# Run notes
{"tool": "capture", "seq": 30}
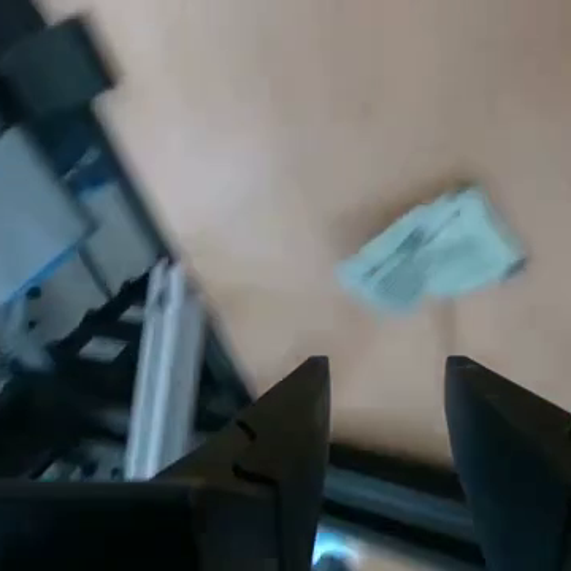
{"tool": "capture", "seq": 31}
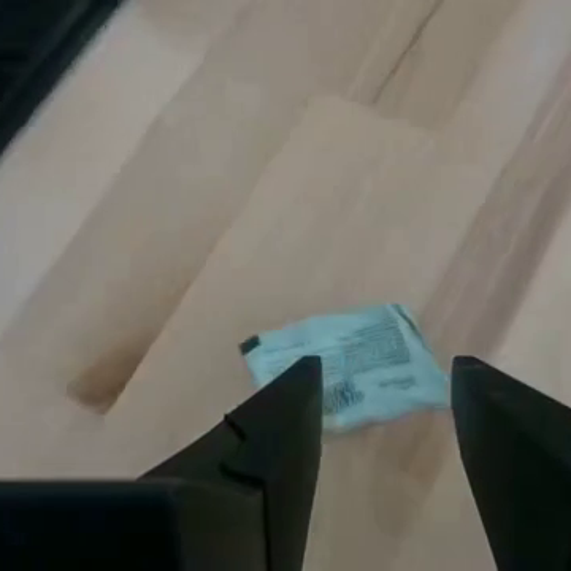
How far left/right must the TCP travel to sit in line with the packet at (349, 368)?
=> That's 6 mm left.
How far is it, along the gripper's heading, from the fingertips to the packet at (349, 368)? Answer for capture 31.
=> 39 mm.
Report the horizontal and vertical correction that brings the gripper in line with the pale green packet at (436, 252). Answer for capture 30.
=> Translate 23 mm right and 7 mm up.
